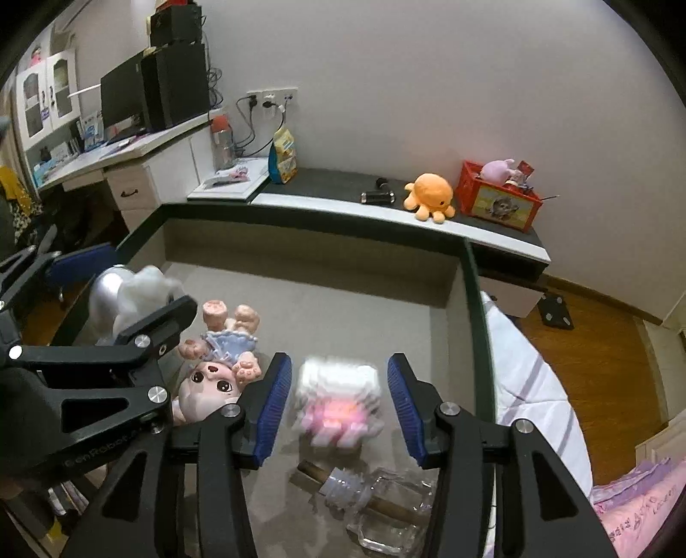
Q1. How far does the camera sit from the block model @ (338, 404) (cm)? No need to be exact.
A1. 12 cm.

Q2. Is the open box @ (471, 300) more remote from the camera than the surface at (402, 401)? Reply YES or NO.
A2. YES.

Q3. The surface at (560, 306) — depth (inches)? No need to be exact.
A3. Around 44 in.

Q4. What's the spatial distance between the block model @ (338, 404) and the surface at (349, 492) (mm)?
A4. 47 mm

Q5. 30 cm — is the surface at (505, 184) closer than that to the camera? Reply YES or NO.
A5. NO.

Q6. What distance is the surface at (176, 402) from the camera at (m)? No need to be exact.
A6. I'd say 0.12 m.

